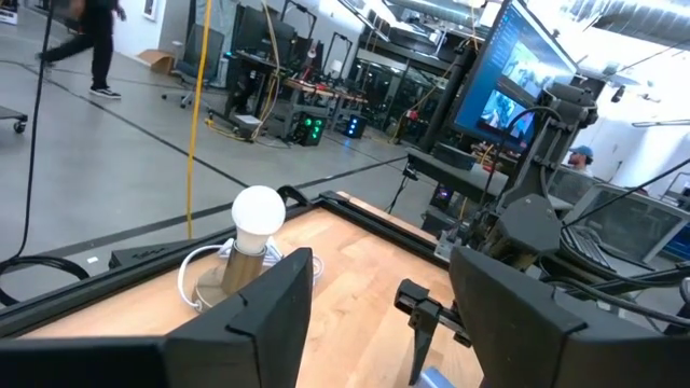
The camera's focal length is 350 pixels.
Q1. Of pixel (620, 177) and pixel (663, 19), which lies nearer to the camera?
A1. pixel (663, 19)

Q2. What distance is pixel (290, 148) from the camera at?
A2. 4.84 m

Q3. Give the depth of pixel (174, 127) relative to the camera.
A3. 3.84 m

